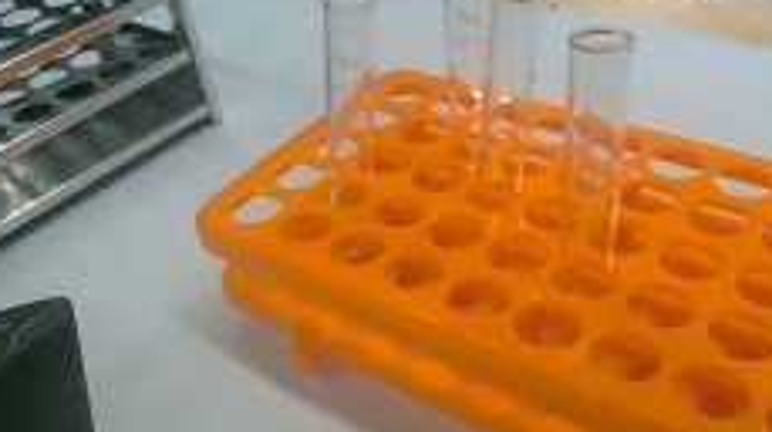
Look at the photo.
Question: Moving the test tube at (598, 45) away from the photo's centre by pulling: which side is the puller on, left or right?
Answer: Right

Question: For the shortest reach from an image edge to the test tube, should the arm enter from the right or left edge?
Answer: Right

